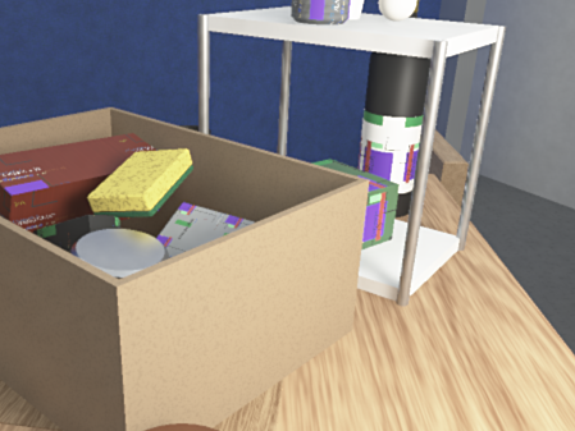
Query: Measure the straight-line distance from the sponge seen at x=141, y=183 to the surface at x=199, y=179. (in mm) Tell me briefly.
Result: About 142mm apart.
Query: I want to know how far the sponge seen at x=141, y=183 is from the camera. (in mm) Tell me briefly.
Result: Depth: 632mm.
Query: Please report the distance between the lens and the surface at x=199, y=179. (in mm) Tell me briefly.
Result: Its depth is about 769mm.
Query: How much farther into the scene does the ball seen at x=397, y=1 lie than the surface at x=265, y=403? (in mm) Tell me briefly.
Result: Just about 202mm.
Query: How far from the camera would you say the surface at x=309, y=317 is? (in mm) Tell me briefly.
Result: Depth: 610mm.
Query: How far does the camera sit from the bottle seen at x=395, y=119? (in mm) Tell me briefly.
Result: 939mm, roughly.
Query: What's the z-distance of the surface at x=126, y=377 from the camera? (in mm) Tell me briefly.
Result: Around 435mm.
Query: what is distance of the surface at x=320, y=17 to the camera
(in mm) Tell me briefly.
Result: 723mm.
